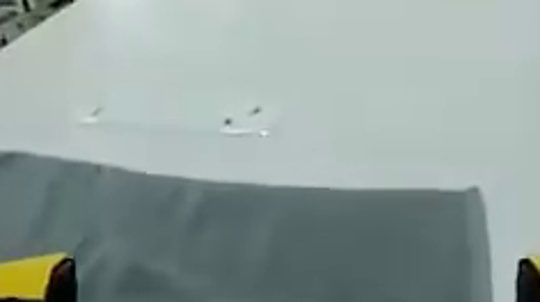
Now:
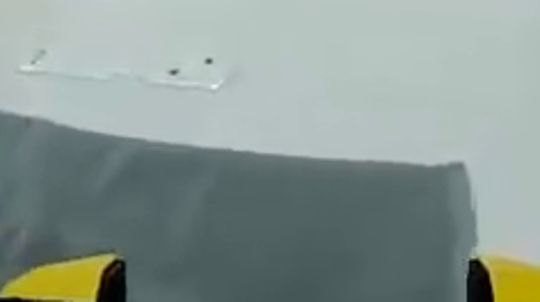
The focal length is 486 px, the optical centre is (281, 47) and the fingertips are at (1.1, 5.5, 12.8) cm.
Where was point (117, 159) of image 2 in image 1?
[189, 199]
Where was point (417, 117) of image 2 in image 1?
[438, 152]
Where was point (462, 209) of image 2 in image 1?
[478, 227]
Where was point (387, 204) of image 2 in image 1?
[417, 225]
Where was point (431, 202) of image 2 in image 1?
[451, 222]
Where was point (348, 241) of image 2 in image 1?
[388, 256]
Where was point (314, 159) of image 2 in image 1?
[355, 190]
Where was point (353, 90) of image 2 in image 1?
[383, 130]
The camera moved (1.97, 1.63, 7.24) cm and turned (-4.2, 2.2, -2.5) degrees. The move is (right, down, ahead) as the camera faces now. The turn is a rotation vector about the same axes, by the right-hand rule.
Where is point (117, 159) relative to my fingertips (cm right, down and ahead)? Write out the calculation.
Same point in image 1: (189, 199)
Lens distortion: too large to triangulate
Depth: about 34.8 cm
Right of the camera: about -12.4 cm
Down from the camera: about 8.5 cm
Offset = (right, down, depth) - fingertips = (-12.4, 8.5, 34.8) - (1.1, 5.5, 12.8) = (-13.5, 3.0, 22.0) cm
Is that point where the fingertips would close? no
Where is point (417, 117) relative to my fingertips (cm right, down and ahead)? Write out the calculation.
Same point in image 1: (438, 152)
Lens distortion: small
Corrected for the turn = (438, 152) rotated by (4.2, -2.2, 2.5) degrees = (412, 120)
Parallax in x = 412 - 417 = -5 px, too small to triangulate
Depth: about 34.4 cm
Right of the camera: about 10.0 cm
Down from the camera: about 5.2 cm
Offset = (right, down, depth) - fingertips = (10.0, 5.2, 34.4) - (1.1, 5.5, 12.8) = (8.9, -0.3, 21.6) cm
Is that point where the fingertips would close? no
